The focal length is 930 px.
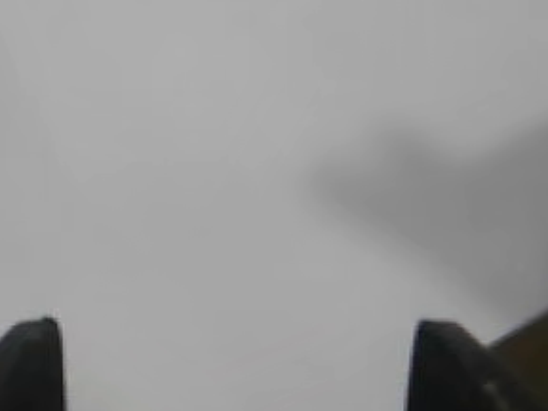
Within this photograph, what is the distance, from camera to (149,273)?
0.371 m

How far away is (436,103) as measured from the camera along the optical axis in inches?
15.96

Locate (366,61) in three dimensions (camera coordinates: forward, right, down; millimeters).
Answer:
(413, 41, -64)

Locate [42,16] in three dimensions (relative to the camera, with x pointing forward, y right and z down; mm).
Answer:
(416, -105, -86)

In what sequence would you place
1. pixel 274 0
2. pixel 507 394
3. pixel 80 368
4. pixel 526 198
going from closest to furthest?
pixel 507 394, pixel 80 368, pixel 526 198, pixel 274 0

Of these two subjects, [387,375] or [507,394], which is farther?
[387,375]

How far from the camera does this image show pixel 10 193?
15.02 inches

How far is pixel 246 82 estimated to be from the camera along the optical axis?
406mm

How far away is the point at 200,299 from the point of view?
36.7 cm

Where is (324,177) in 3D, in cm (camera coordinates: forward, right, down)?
(39.0, 2.1, -1.2)

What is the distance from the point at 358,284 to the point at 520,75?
0.121m

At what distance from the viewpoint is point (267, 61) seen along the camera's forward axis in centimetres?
41.1

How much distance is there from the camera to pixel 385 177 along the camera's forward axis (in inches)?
15.38

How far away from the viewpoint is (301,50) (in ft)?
1.357

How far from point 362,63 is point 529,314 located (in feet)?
0.414

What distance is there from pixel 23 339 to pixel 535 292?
29.6cm

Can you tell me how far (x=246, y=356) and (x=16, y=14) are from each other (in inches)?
7.42

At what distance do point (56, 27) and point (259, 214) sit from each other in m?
0.129

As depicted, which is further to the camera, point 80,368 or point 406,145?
point 406,145

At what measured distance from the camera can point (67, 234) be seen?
0.375m

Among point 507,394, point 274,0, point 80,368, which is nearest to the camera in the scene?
point 507,394

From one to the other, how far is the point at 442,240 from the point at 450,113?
0.059 meters
